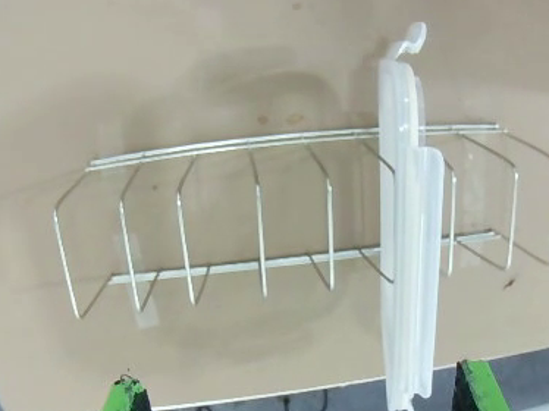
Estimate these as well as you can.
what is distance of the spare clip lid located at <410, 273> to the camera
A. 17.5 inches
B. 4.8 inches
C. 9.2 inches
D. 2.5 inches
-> C
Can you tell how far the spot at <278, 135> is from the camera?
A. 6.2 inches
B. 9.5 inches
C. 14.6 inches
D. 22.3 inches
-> C
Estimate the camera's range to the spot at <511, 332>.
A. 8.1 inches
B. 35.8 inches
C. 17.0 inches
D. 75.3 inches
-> C
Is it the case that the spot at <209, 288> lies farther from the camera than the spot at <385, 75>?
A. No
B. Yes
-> B
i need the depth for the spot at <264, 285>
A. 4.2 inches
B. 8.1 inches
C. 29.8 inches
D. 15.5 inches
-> D
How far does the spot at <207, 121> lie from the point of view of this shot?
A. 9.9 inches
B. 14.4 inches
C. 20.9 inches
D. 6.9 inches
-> B
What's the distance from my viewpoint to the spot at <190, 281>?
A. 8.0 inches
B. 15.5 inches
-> B
